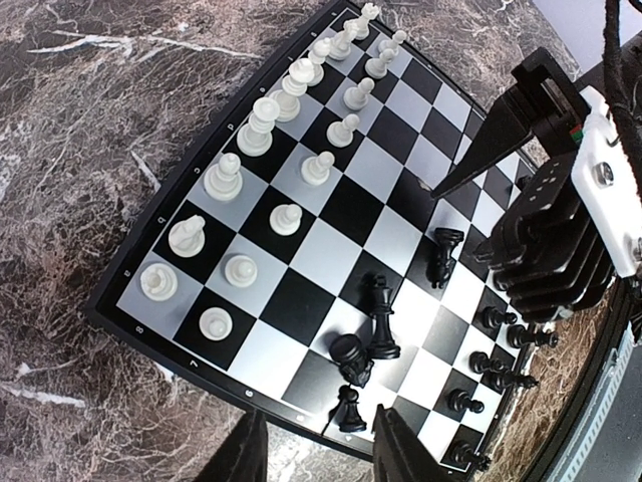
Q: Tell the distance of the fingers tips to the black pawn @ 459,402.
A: roughly 14.9 centimetres
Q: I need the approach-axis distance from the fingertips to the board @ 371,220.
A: roughly 12.4 centimetres
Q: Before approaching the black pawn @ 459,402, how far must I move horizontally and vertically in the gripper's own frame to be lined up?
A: right: 9.4 centimetres, down: 8.8 centimetres
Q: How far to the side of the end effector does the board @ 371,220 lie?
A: right: 3.1 centimetres
